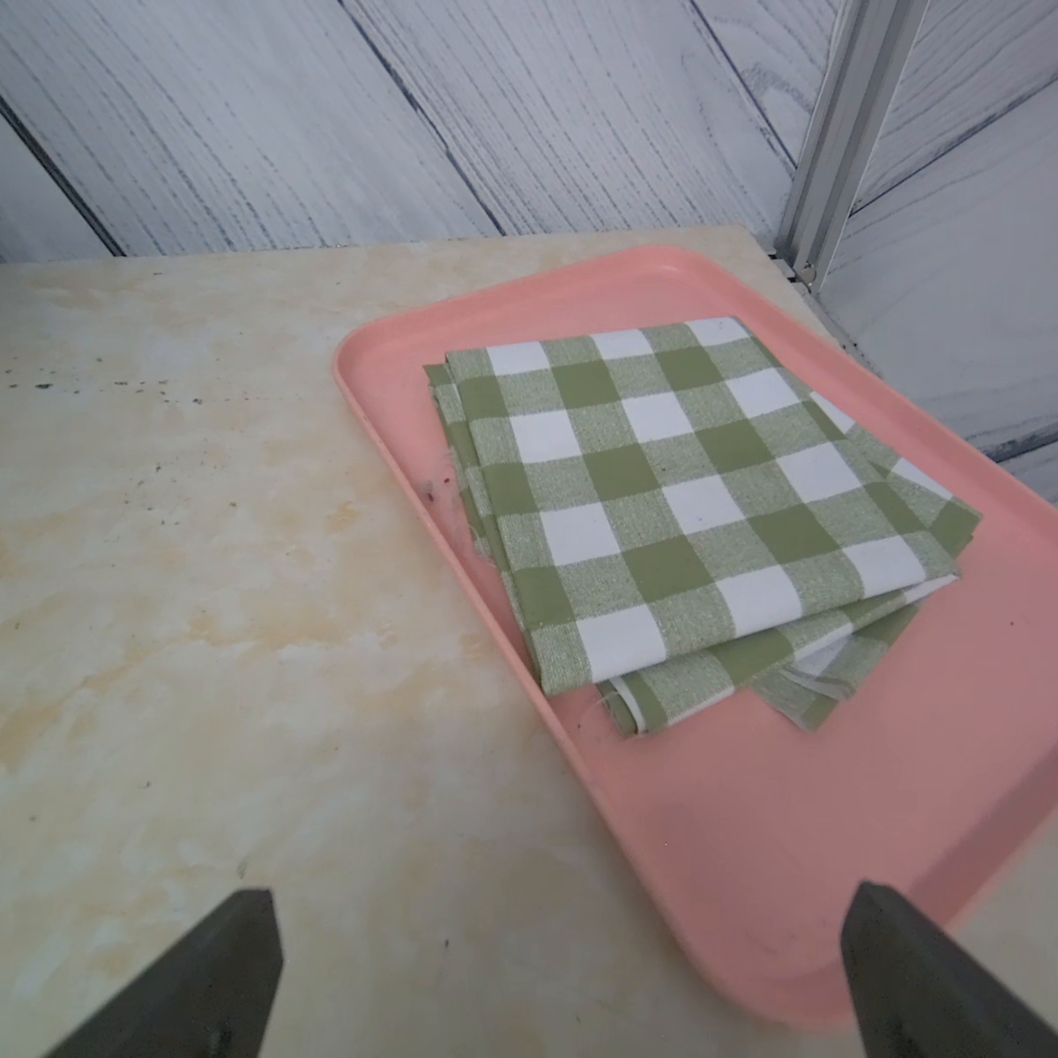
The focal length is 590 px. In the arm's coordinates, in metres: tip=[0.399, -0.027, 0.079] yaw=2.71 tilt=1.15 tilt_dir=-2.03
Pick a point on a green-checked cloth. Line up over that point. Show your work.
Green-checked cloth: at (693, 512)
Going straight down, the gripper lands at: (555, 955)
Offset right in the image ≈ 0.047 m
Offset up in the image ≈ 0.126 m
Image right, in the arm's axes = (cos(yaw), sin(yaw)) = (cos(2.71), sin(2.71)) = (-0.908, 0.418)
Image up, in the arm's axes = (-sin(yaw), cos(yaw)) = (-0.418, -0.908)
Move = offset right × image right + offset up × image up = 0.047 × (-0.908, 0.418) + 0.126 × (-0.418, -0.908) = (-0.095, -0.095) m
New position = tip + move = (0.399, -0.027) + (-0.095, -0.095) = (0.304, -0.122) m
Length of the move = √((-0.095)² + (-0.095)²) = 0.134 m
Lined up to begin with (within 0.02 m)? 0.134 ≥ 0.02, so no
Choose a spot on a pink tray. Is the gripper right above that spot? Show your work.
Pink tray: at (751, 813)
Going straight down, the gripper lands at: (555, 955)
Offset right in the image ≈ 0.054 m
Offset up in the image ≈ 0.031 m
Image right, in the arm's axes = (cos(yaw), sin(yaw)) = (cos(2.71), sin(2.71)) = (-0.908, 0.418)
Image up, in the arm's axes = (-sin(yaw), cos(yaw)) = (-0.418, -0.908)
Move = offset right × image right + offset up × image up = 0.054 × (-0.908, 0.418) + 0.031 × (-0.418, -0.908) = (-0.062, -0.006) m
New position = tip + move = (0.399, -0.027) + (-0.062, -0.006) = (0.337, -0.033) m
Length of the move = √((-0.062)² + (-0.006)²) = 0.062 m
Lined up (within 0.02 m)? 0.062 ≥ 0.02, so no
